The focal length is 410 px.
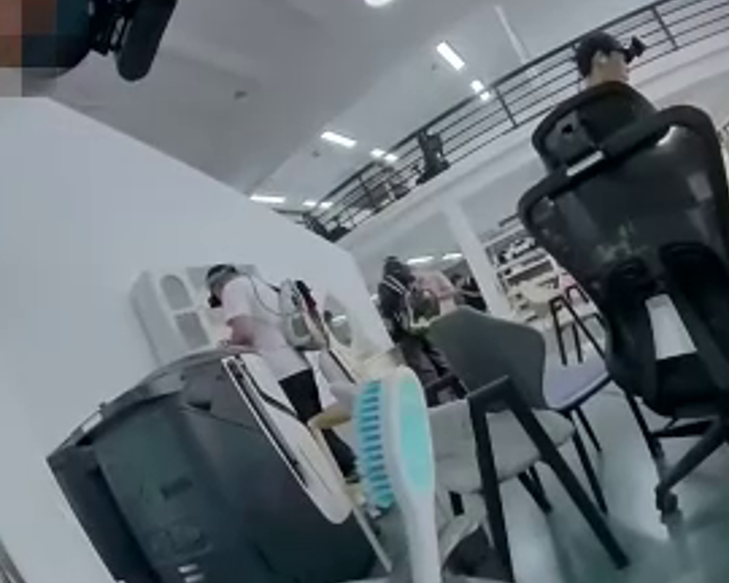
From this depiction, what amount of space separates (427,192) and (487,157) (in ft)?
3.292

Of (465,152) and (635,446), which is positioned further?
(465,152)

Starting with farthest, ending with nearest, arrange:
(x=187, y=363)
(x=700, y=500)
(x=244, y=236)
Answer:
(x=244, y=236)
(x=187, y=363)
(x=700, y=500)

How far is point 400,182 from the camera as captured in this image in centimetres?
673.1

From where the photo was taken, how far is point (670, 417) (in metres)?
0.868

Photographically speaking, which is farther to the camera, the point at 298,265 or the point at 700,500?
the point at 298,265

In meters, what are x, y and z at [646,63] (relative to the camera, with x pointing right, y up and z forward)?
(3.319, 3.030, 4.236)

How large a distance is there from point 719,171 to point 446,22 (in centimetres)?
632.7

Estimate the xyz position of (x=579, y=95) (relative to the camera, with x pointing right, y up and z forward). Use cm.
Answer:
(45.8, 45.8, 82.9)

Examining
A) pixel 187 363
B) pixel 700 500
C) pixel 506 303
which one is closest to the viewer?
pixel 700 500

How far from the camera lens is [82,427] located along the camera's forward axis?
1.146 meters

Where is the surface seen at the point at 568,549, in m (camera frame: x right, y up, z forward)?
(0.606, -0.760, 0.963)

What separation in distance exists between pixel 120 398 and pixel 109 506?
535mm

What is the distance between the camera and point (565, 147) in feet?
2.867

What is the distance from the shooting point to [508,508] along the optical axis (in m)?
1.395

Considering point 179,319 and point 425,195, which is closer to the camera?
point 179,319

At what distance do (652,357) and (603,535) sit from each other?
47.7 cm

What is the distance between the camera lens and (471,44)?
586.4cm

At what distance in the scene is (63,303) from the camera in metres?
2.244

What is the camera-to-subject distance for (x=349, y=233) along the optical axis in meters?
6.735

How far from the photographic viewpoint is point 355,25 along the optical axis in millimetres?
5827

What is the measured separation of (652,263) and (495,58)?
6240 millimetres

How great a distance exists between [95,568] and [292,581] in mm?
680
